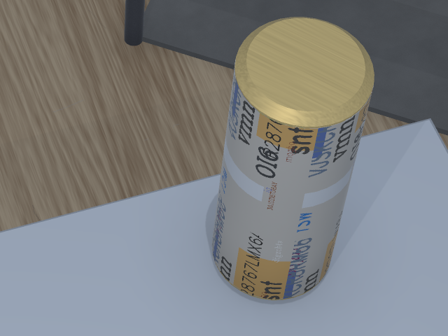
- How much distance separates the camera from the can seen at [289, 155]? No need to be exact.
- Around 605mm
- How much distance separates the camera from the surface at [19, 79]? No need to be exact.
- Around 1616mm
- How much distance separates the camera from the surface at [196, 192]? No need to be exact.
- Around 727mm
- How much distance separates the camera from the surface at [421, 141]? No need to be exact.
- Around 753mm
